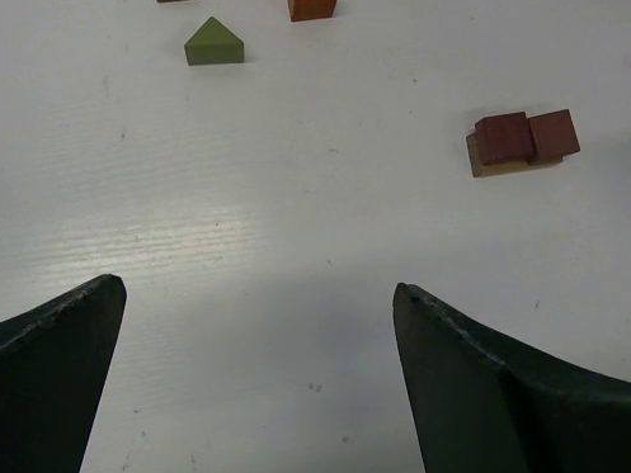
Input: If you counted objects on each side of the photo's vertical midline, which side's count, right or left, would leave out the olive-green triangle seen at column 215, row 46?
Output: Right.
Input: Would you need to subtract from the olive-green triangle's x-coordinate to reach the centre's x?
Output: No.
